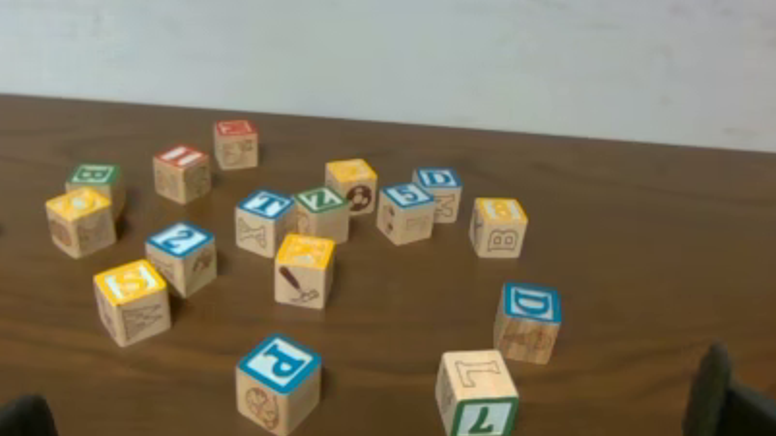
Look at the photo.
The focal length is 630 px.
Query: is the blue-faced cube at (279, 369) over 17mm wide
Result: yep
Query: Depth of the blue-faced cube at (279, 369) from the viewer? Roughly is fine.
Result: around 293mm
